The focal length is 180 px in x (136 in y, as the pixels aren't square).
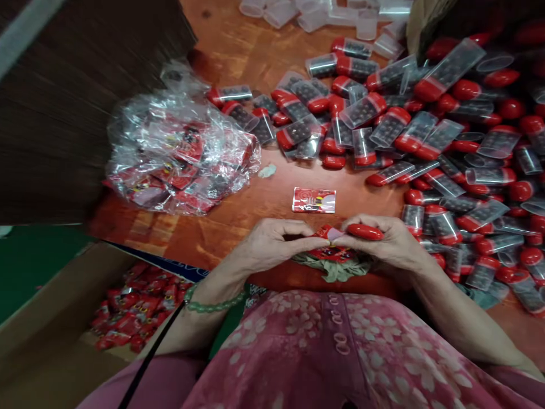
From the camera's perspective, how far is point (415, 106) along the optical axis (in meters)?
0.219

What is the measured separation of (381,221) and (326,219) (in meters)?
0.119

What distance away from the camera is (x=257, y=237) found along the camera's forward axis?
0.201m

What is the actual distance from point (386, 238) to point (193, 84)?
0.395m

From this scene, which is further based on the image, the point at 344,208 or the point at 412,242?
the point at 344,208

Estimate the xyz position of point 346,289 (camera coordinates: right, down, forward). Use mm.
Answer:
(123, 188, 285)

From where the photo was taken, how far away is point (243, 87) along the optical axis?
12.55 inches

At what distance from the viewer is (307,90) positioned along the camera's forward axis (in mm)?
287

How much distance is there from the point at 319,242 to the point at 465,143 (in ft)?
0.967

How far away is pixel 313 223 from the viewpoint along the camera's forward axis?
29.9cm

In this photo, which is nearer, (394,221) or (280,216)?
(394,221)

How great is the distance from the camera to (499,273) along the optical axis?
0.226 m

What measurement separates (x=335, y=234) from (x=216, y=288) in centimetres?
15.0

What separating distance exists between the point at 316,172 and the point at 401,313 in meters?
0.287

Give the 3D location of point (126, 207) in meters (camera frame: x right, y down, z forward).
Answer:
(-0.224, 0.007, 0.341)

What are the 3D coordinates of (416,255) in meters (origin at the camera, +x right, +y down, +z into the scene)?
(0.156, 0.073, 0.172)

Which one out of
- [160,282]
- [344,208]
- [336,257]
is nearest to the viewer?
[336,257]

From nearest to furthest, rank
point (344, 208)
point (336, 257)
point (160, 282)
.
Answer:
point (336, 257), point (344, 208), point (160, 282)

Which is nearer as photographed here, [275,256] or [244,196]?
[275,256]

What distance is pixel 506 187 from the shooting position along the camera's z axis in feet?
0.697

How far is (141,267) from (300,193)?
63.7cm

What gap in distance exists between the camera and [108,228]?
35.1 centimetres

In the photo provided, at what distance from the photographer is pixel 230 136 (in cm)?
28.8
